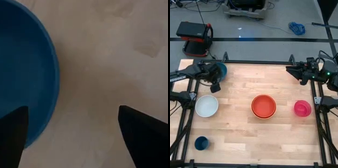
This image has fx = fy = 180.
[request] Quick one: depth of the point at x=143, y=68?
(a) 214 millimeters
(b) 136 millimeters
[reply] a
[request] Quick one: depth of the point at x=78, y=139?
(a) 219 millimeters
(b) 127 millimeters
[reply] a
[request] Quick one: depth of the point at x=128, y=23?
(a) 401 millimeters
(b) 216 millimeters
(c) 117 millimeters
[reply] b
[request] Quick one: depth of the point at x=99, y=35?
(a) 321 millimeters
(b) 219 millimeters
[reply] b
[request] Quick one: depth of the point at x=90, y=27?
(a) 220 millimeters
(b) 108 millimeters
(c) 448 millimeters
[reply] a
